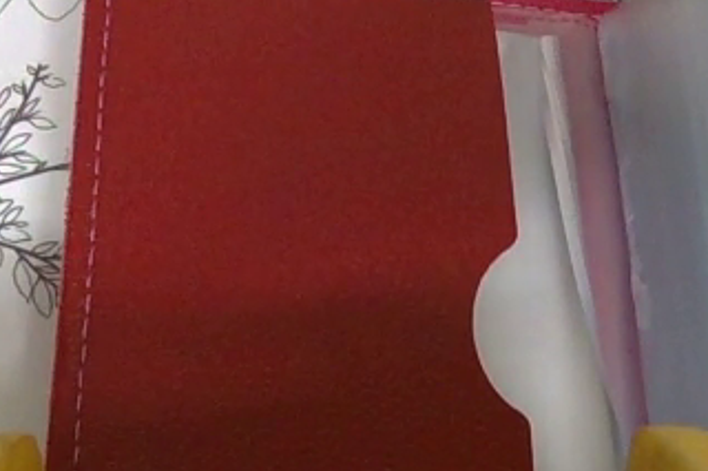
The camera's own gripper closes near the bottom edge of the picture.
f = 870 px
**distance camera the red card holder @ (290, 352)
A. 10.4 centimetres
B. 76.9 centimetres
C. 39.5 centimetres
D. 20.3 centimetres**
A.

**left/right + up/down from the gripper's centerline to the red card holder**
0.5 centimetres left; 0.5 centimetres up

